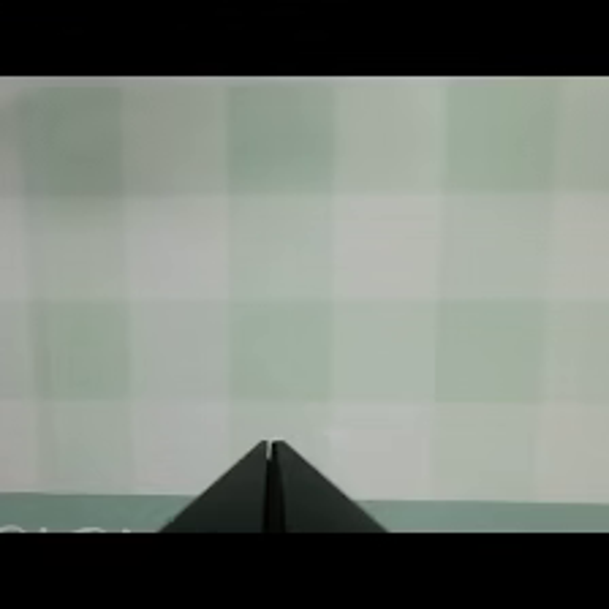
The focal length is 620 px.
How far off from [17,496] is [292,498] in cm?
17.0

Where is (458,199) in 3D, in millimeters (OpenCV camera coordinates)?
(76, -55, 245)

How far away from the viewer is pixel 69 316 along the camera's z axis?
260mm

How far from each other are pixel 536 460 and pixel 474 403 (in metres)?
0.035

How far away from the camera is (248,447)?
0.862 ft

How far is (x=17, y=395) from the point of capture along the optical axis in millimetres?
266

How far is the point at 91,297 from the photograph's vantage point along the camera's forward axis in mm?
258

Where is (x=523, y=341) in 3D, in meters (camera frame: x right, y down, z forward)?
(0.104, 0.001, 0.250)

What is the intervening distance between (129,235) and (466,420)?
157 millimetres

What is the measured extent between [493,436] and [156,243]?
0.521 feet

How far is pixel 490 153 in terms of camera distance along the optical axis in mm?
242

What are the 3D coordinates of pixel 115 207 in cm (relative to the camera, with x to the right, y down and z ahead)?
(-6.0, -5.3, 25.3)

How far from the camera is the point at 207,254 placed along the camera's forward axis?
0.831 feet

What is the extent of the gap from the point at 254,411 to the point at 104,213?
102 mm

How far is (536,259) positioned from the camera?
0.809 ft

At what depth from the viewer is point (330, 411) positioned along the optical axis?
0.848 feet

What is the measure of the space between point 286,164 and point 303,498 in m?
0.146

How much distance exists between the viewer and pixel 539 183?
242 mm
